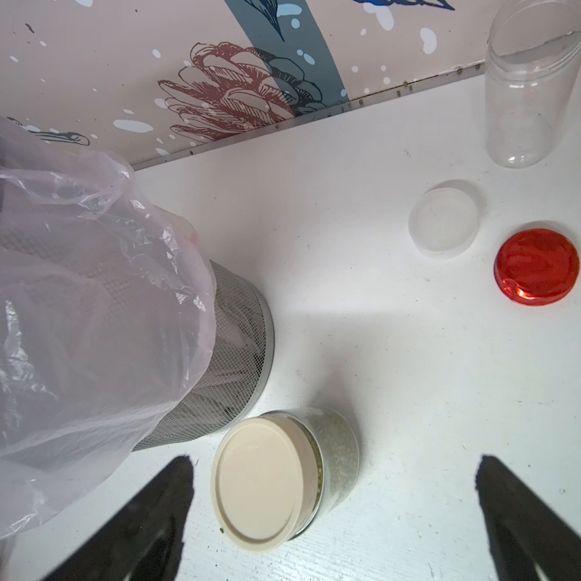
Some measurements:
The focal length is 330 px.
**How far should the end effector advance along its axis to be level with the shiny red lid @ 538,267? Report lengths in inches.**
Approximately 7.8 inches.

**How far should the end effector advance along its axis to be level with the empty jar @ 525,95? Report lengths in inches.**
Approximately 8.3 inches.

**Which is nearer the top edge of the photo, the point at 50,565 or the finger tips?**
The finger tips are nearer the top of the photo than the point at 50,565.

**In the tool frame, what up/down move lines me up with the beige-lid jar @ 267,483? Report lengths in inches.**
Go 5.0 inches down.

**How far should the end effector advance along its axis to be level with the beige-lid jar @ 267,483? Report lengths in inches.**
Approximately 3.3 inches.

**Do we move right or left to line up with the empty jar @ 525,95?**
For the empty jar @ 525,95, it's right.

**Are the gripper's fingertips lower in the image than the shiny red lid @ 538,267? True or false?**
True.

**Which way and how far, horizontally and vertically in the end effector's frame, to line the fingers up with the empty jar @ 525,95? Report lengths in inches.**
In the gripper frame, pointing the fingers straight at the empty jar @ 525,95 calls for a shift of 5.5 inches to the right and 3.9 inches up.

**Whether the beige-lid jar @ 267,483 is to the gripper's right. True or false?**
false

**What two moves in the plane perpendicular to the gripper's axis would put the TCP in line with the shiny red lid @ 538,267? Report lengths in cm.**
Shift 17.6 centimeters to the right and 2.4 centimeters down.

